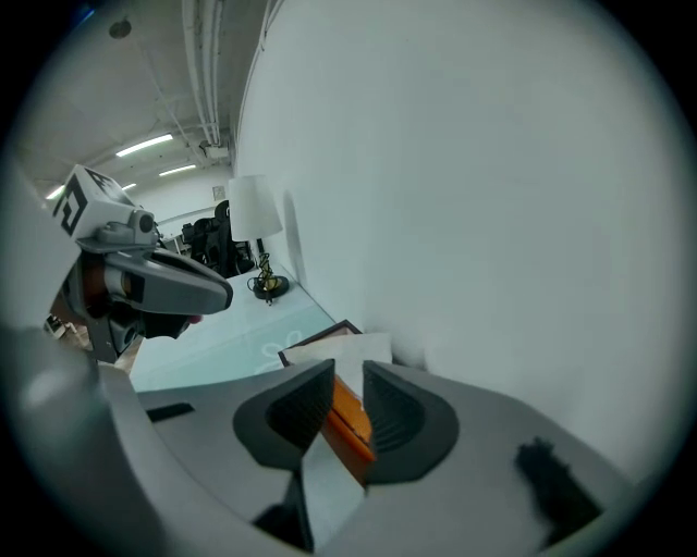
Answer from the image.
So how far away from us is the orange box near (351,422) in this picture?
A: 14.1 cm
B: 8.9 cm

A: 14.1 cm

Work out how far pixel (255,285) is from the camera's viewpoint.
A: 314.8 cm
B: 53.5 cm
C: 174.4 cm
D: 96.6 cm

B: 53.5 cm

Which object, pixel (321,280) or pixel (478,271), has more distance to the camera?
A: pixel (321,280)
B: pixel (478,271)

A: pixel (321,280)

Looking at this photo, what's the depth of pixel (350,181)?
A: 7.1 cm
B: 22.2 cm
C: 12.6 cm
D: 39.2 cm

B: 22.2 cm

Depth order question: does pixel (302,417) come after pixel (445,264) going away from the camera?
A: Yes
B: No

B: No

